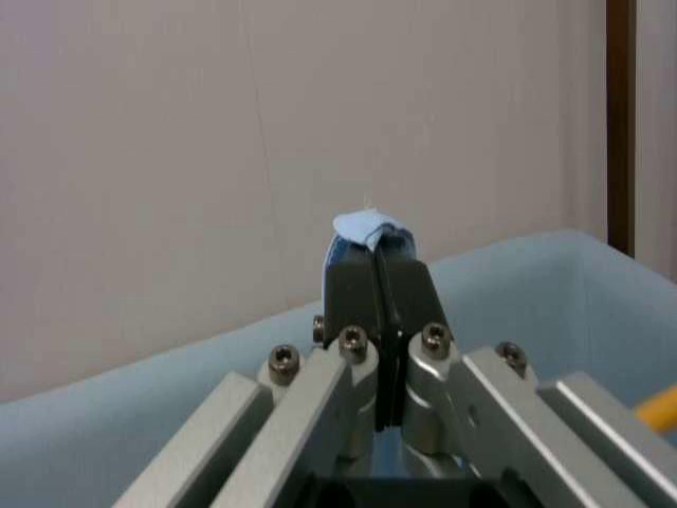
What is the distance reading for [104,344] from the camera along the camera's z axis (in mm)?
584

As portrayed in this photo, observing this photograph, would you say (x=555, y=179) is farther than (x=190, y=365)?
Yes

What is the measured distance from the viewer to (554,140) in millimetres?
807

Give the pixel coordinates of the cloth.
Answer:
[362,228]

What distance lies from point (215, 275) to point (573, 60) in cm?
88.2

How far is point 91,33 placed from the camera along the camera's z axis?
53.9 cm

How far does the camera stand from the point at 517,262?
2.218 ft

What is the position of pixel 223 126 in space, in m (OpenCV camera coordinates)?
(-0.197, -0.172, 0.607)

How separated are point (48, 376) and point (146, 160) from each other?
1.033 ft

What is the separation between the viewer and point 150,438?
0.513 meters

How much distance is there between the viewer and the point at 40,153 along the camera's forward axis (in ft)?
1.740

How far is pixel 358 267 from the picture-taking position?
0.134m

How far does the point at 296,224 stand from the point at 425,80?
0.345 m

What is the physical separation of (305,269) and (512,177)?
0.504 meters

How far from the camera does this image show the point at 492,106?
2.459 ft

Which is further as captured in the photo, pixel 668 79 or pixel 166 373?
pixel 668 79

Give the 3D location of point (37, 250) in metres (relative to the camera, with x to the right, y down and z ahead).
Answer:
(-0.472, -0.007, 0.540)

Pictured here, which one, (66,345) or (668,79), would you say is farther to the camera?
(668,79)
